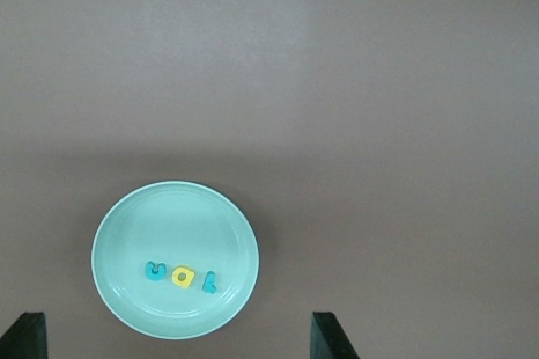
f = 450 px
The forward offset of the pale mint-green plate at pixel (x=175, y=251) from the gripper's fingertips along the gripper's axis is 38.0 cm.
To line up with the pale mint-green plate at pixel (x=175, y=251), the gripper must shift left.
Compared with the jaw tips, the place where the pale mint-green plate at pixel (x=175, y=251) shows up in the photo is higher.
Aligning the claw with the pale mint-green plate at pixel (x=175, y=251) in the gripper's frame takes 3.1 cm left and 9.4 cm down.
